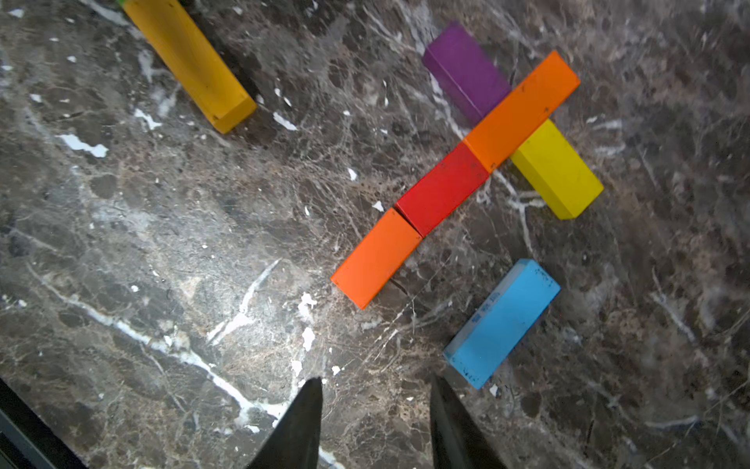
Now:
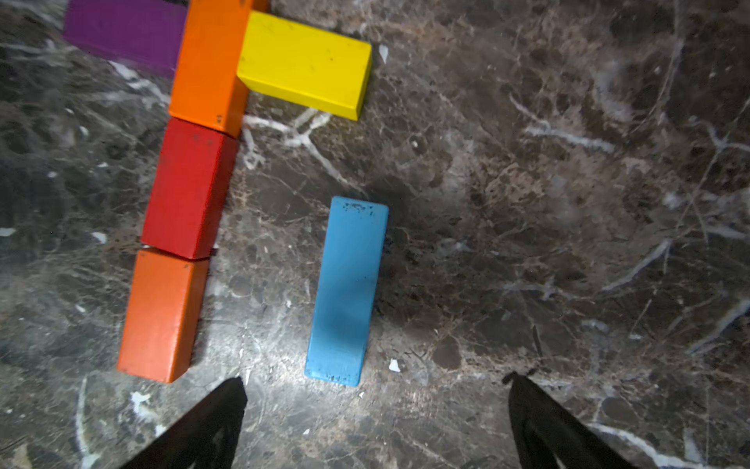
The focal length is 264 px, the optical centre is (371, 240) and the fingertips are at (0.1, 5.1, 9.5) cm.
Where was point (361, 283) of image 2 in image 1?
[519, 325]
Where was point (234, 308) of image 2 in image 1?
[412, 282]
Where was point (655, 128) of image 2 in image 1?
[722, 343]
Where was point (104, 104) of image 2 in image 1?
[409, 95]
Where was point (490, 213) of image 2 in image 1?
[605, 330]
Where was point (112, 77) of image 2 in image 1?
[426, 83]
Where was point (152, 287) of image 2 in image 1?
[386, 237]
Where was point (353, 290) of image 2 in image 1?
[512, 327]
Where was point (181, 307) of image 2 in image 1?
[397, 264]
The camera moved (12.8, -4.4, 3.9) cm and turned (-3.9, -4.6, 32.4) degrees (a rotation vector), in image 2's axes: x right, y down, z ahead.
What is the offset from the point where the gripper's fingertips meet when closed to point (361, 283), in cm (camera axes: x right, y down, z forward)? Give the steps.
Same point in image 1: (519, 325)
Lens distortion: small
Corrected for the turn = (519, 325) rotated by (3.9, 4.6, -32.4) degrees = (565, 209)
Parallax in x = 565 - 361 = 204 px
Pixels from centre = 565 - 371 = 194 px
Depth = (focal length × move right - pixels from centre × move ahead) / parallax = (264 × 12.8 - 194 × 3.9) / 204 = (3379.2 - 756.6) / 204 = 2622.6 / 204 = 12.9 cm
Right of the camera ≈ -0.5 cm
Down from the camera ≈ 1.9 cm
From the fingertips = (right, down, depth) - fingertips = (-0.5, 1.9, 12.9) - (0.1, 5.1, 9.5) = (-0.6, -3.2, 3.4) cm
Is that point where the fingertips would close? no
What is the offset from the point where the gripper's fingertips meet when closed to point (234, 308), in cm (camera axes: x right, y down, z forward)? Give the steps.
Same point in image 1: (412, 282)
Lens distortion: small
Corrected for the turn = (412, 282) rotated by (3.9, 4.6, -32.4) degrees = (444, 231)
Parallax in x = 444 - 234 = 210 px
Pixels from centre = 444 - 371 = 73 px
Depth = (focal length × move right - pixels from centre × move ahead) / parallax = (264 × 12.8 - 73 × 3.9) / 210 = (3379.2 - 284.7) / 210 = 3094.5 / 210 = 14.7 cm
Right of the camera ≈ -7.6 cm
Down from the camera ≈ 3.5 cm
From the fingertips = (right, down, depth) - fingertips = (-7.6, 3.5, 14.7) - (0.1, 5.1, 9.5) = (-7.7, -1.6, 5.2) cm
Is that point where the fingertips would close? no
